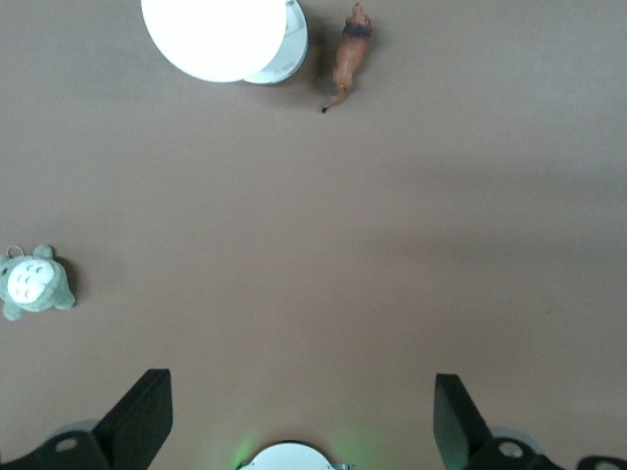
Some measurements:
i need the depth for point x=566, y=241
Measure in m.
0.64m
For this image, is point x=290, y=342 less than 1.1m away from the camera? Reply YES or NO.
YES
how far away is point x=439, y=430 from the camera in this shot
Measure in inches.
6in
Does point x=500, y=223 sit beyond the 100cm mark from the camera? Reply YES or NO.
NO
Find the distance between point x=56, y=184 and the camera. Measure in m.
0.64m
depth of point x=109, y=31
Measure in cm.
58cm
